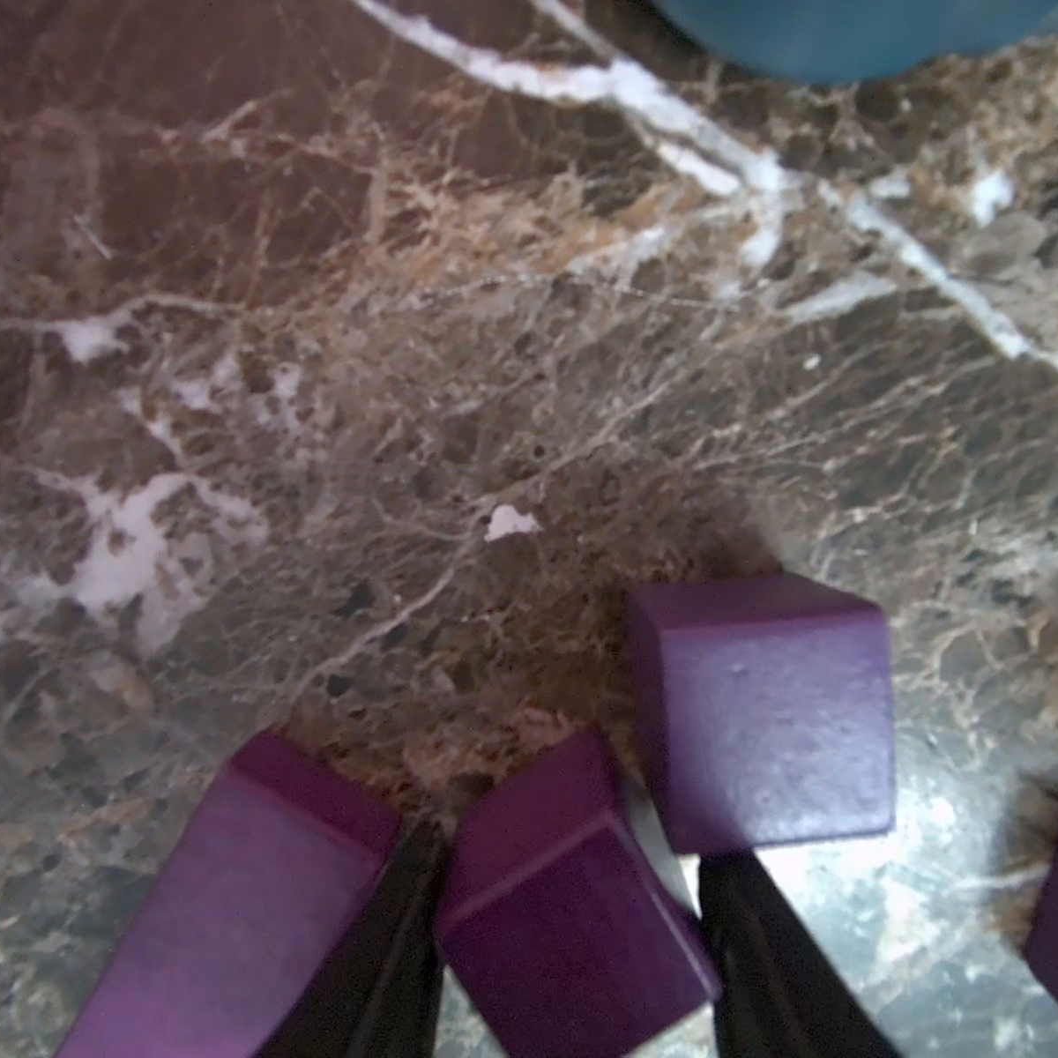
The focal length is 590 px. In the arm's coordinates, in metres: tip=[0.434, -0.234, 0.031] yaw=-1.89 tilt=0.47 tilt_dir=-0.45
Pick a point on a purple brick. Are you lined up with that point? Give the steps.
Purple brick: at (565, 927)
Going straight down, the gripper lands at: (572, 849)
Error right in the image ≈ -0.001 m
Error up in the image ≈ 0.001 m
Image right, in the arm's axes = (cos(yaw), sin(yaw)) = (cos(-1.89), sin(-1.89)) = (-0.314, -0.949)
Image up, in the arm's axes = (-sin(yaw), cos(yaw)) = (0.949, -0.314)
Move = error right × image right + error up × image up = -0.001 × (-0.314, -0.949) + 0.001 × (0.949, -0.314) = (0.001, 0.001) m
Goal = tip + move = (0.434, -0.234) + (0.001, 0.001) = (0.435, -0.233) m
Length of the move = √(0.001² + 0.001²) = 0.001 m
Lined up (within 0.02 m)? 0.001 < 0.02, so yes
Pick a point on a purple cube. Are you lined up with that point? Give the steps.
Purple cube: at (265, 879)
Going straight down, the gripper lands at: (572, 849)
Error right in the image ≈ -0.046 m
Error up in the image ≈ -0.001 m
Image right, in the arm's axes = (cos(yaw), sin(yaw)) = (cos(-1.89), sin(-1.89)) = (-0.314, -0.949)
Image up, in the arm's axes = (-sin(yaw), cos(yaw)) = (0.949, -0.314)
Move = error right × image right + error up × image up = -0.046 × (-0.314, -0.949) + (-0.001) × (0.949, -0.314) = (0.013, 0.044) m
Goal = tip + move = (0.434, -0.234) + (0.013, 0.044) = (0.447, -0.190) m
Length of the move = √(0.013² + 0.044²) = 0.046 m
Lined up (within 0.02 m)? 0.046 ≥ 0.02, so no
